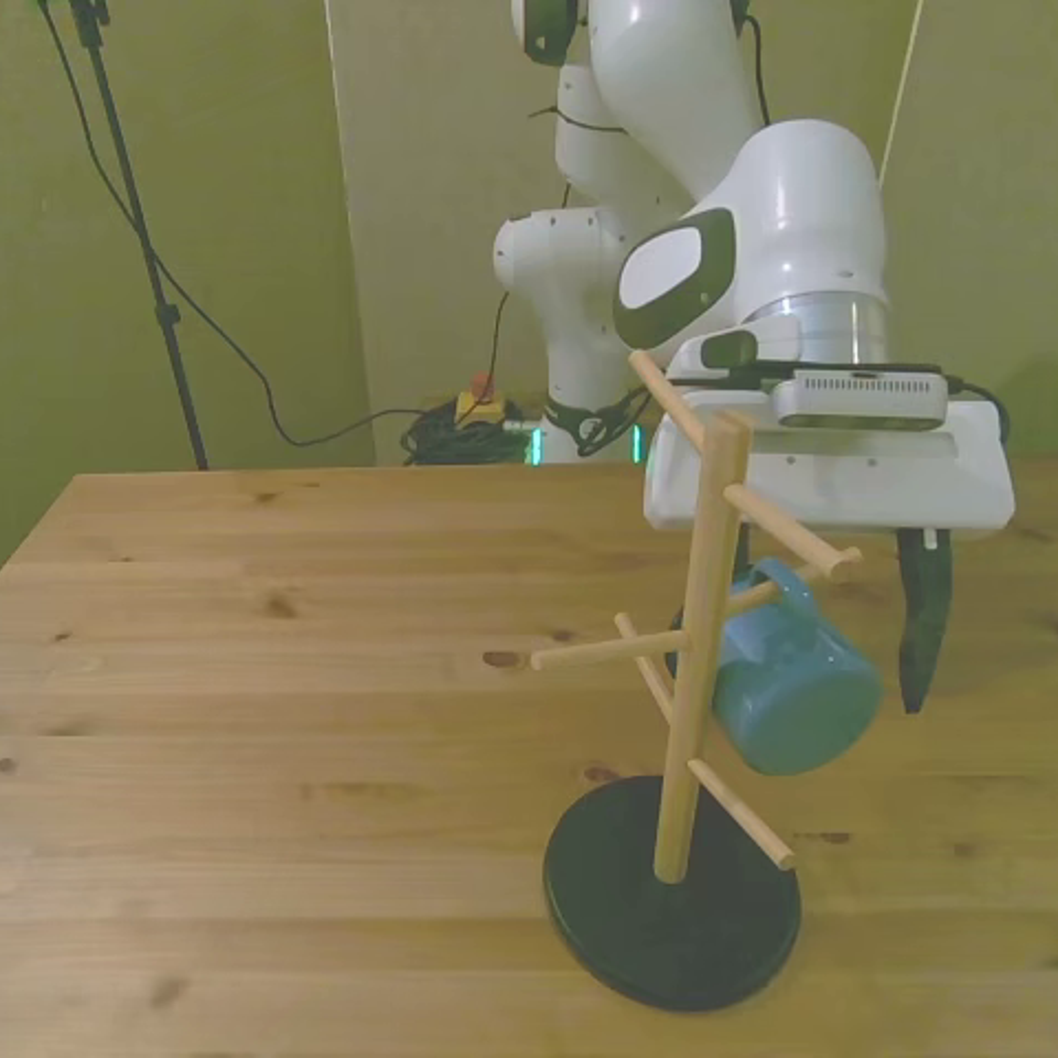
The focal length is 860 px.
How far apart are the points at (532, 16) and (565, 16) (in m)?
0.040
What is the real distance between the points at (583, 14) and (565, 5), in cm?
1.9
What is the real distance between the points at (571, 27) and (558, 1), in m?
0.024
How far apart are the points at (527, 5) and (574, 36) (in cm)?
5.6
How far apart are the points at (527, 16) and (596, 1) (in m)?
0.073
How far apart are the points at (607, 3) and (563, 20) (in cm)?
10.1
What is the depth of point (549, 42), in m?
0.795
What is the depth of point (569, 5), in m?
0.756
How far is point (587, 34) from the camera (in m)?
0.782
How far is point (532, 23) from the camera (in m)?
0.794
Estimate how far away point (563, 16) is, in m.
0.765
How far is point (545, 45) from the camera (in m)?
0.799
